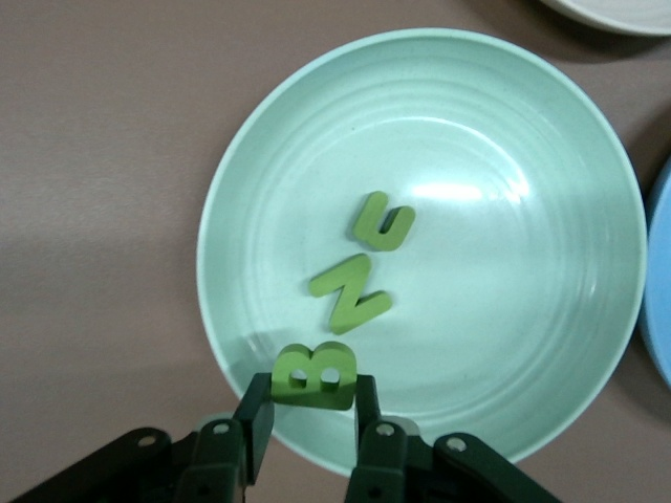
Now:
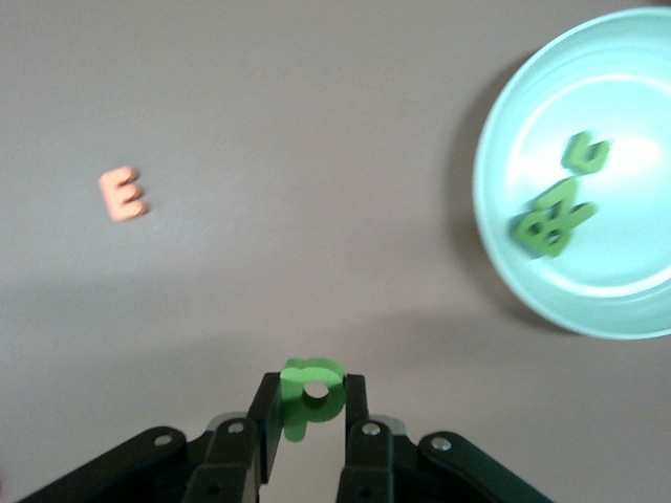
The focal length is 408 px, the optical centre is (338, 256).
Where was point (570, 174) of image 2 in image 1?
[358, 250]
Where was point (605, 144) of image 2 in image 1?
[408, 210]
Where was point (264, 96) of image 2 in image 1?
out of view
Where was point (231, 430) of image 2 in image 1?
on the gripper
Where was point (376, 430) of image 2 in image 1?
on the gripper
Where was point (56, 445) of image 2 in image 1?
out of view
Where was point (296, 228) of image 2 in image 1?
out of view
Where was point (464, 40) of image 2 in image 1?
[218, 46]
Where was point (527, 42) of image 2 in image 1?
[310, 58]
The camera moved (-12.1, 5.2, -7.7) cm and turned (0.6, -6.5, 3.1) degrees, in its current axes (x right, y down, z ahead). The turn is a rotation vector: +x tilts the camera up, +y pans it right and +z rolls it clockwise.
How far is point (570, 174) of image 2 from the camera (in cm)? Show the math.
Same point in image 1: (358, 250)
Lens distortion: small
With the camera's turn undone = (358, 250) rotated by (-0.6, 6.5, -3.1) degrees = (405, 252)
Shift in x = 405 − 570 = -165 px
Pixels from centre = 405 − 338 = 67 px
Depth = (focal length × move right − pixels from centre × move ahead) / shift = (408 × (-12.1) − 67 × (-7.7)) / (-165) = (-4936.8 − (-515.9)) / (-165) = -4420.9 / (-165) = 26.8 cm
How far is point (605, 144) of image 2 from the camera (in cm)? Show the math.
Same point in image 1: (408, 210)
Lens distortion: small
With the camera's turn undone = (408, 210) rotated by (-0.6, 6.5, -3.1) degrees = (454, 208)
Shift in x = 454 − 605 = -151 px
Pixels from centre = 454 − 338 = 116 px
Depth = (focal length × move right − pixels from centre × move ahead) / shift = (408 × (-12.1) − 116 × (-7.7)) / (-151) = (-4936.8 − (-893.2)) / (-151) = -4043.6 / (-151) = 26.8 cm
